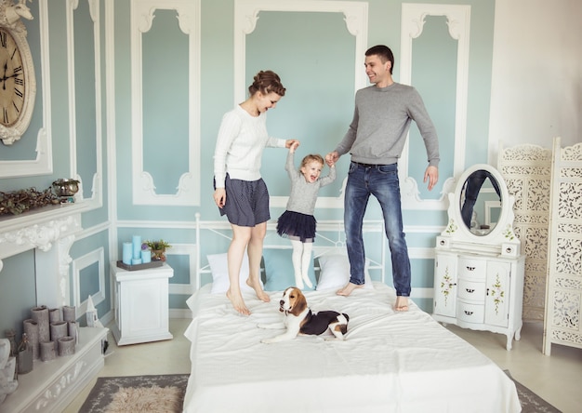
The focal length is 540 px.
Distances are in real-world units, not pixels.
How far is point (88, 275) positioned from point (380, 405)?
8.89 ft

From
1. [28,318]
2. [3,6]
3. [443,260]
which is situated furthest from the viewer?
[443,260]

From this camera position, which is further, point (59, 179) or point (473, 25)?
point (473, 25)

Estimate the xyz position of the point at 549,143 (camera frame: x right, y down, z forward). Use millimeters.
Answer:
(2268, -550, 4719)

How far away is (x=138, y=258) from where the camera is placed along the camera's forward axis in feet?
13.8

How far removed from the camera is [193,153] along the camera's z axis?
4.68 metres

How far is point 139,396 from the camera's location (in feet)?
10.2

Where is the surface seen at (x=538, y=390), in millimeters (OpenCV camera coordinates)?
(1548, 1147, 3365)

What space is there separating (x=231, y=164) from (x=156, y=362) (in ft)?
4.88

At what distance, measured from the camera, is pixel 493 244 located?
14.4 feet

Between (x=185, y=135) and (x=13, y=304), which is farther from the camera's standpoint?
(x=185, y=135)

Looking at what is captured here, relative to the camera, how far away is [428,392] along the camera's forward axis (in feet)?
8.09

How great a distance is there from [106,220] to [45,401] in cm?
202

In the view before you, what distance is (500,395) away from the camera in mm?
2555

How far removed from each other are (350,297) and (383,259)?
2.81 ft

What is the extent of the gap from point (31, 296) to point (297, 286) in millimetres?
1761

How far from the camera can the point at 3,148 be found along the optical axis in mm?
2945

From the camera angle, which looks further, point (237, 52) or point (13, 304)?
point (237, 52)

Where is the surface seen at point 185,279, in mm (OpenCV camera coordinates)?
(-943, 652, 4812)

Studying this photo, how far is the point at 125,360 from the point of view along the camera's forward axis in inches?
148

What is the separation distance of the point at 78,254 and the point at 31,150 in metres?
1.05

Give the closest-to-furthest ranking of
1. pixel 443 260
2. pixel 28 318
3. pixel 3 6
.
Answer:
pixel 3 6 → pixel 28 318 → pixel 443 260

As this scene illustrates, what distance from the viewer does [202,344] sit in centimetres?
275
